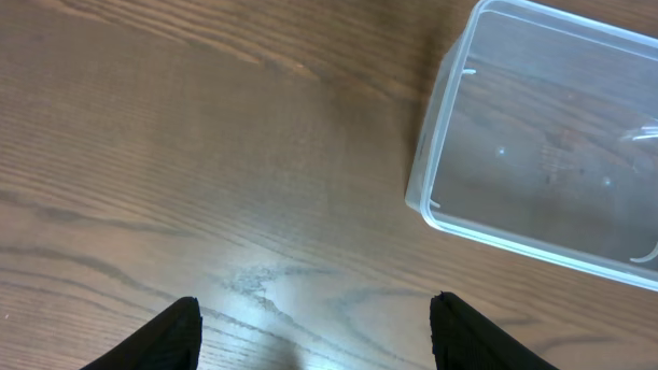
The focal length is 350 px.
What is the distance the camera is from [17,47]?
338 millimetres

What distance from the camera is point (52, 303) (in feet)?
1.11

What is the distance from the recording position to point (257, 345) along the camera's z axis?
0.35 meters

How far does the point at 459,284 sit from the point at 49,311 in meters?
0.41

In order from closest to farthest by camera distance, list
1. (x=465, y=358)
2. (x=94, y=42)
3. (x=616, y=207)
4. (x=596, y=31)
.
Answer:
(x=465, y=358) < (x=596, y=31) < (x=94, y=42) < (x=616, y=207)

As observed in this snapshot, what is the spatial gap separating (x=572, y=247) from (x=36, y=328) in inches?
21.53

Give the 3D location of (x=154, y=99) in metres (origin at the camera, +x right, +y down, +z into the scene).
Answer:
(-0.172, -0.084, 0.344)

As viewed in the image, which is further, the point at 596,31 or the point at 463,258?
the point at 463,258

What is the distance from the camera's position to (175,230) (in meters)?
0.34

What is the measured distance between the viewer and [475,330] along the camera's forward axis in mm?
71

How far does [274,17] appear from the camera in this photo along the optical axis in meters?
0.35

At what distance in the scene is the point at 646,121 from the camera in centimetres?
36.8

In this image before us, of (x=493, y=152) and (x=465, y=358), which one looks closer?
(x=465, y=358)

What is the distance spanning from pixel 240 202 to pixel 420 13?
26.5 cm

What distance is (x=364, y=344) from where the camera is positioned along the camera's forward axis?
35.2cm

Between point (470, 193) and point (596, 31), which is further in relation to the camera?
point (470, 193)

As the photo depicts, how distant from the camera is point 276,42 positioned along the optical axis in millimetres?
350

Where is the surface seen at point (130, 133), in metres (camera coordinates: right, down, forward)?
(-0.195, -0.050, 0.343)

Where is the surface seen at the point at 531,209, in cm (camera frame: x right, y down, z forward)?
(21.1, 2.5, 36.1)

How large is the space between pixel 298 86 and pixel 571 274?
34.4cm

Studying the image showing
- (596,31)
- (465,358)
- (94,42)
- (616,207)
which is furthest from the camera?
(616,207)

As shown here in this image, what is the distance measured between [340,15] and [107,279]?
1.149 feet

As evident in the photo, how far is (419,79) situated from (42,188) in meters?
0.39
